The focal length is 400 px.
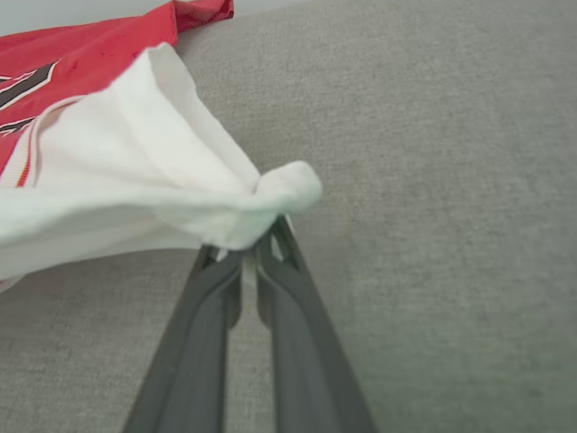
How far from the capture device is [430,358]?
12.0cm

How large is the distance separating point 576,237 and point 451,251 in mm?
39

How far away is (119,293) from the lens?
0.476ft

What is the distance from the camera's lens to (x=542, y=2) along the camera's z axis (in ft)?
0.705

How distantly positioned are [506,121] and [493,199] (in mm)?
42

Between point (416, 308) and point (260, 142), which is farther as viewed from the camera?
point (260, 142)

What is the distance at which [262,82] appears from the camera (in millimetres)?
209

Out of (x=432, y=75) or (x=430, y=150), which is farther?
(x=432, y=75)

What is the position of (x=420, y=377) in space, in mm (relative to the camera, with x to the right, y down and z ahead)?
(37, 45, 118)

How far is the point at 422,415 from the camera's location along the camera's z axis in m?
0.113

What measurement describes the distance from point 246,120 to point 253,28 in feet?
0.319

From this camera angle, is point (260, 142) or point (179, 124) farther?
point (260, 142)

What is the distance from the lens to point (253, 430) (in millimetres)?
116

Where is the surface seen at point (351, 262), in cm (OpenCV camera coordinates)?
(2.1, 1.5, 14.0)

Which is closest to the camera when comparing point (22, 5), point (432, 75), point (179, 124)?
point (179, 124)

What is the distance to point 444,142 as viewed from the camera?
0.164 meters

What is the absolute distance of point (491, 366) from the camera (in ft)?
0.385

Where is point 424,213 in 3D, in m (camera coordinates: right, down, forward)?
(0.048, -0.002, 0.147)

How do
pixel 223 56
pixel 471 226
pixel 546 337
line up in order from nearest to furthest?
pixel 546 337
pixel 471 226
pixel 223 56

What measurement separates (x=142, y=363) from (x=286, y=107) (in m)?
0.130

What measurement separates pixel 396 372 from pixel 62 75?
0.890ft

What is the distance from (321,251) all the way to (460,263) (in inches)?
1.77

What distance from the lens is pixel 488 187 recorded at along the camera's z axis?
0.491 feet
